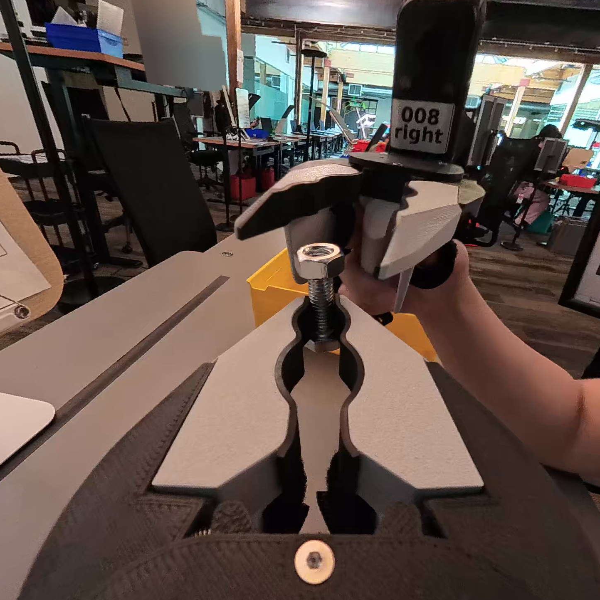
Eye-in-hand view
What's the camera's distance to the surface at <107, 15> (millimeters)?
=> 1960 mm
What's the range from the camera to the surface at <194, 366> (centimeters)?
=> 48.0 cm
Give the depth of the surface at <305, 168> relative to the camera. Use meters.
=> 0.188 m
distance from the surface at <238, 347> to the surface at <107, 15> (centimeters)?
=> 254.5 cm
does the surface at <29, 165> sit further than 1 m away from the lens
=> yes
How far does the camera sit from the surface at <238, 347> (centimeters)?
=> 10.3 cm
